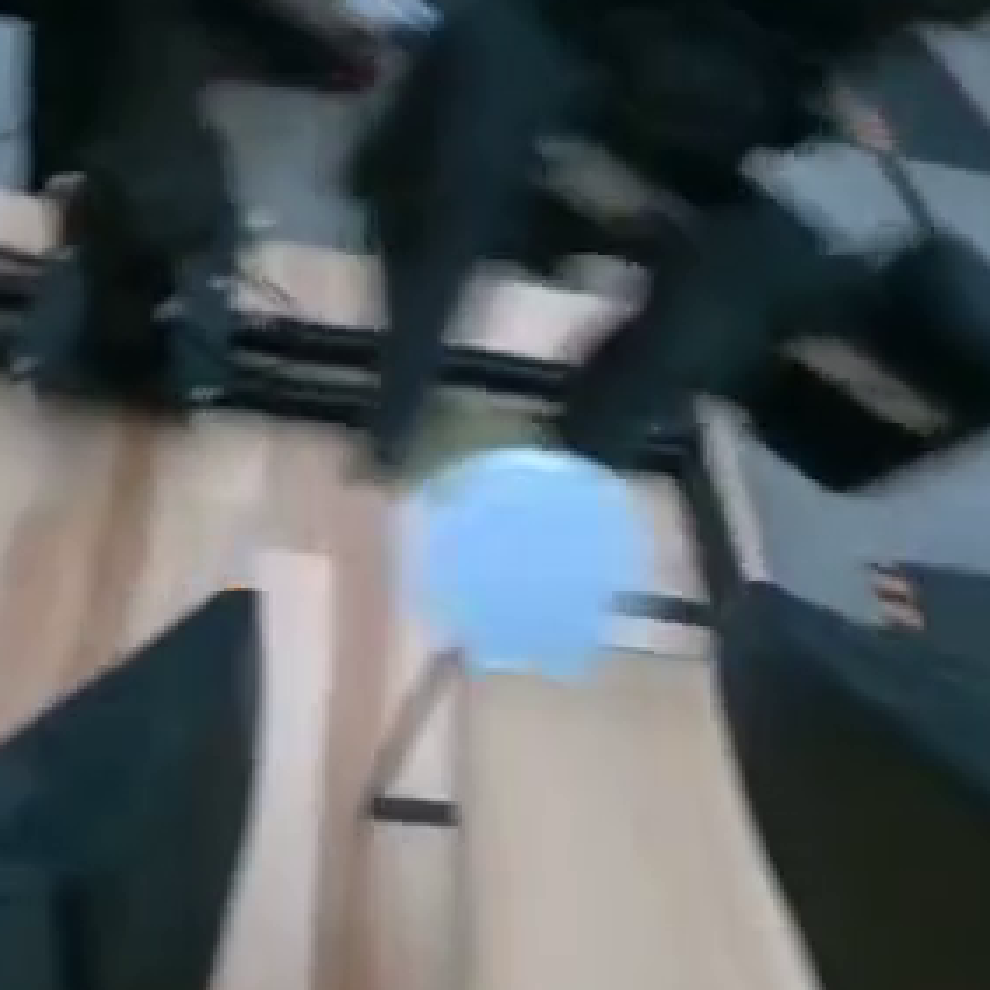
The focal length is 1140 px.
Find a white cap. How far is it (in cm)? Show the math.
Location: (526, 554)
Endpoints: (411, 548), (641, 572)
Apparent size = √((641 − 411)² + (572 − 548)²) = 231 px
Actual size ≈ 2.8 cm
Distance = focal length × actual size ÷ apparent size = 1140 × 2.8 ÷ 231 = 13.8 cm
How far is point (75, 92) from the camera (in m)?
0.966
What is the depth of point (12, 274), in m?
0.723
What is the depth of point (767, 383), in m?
0.251
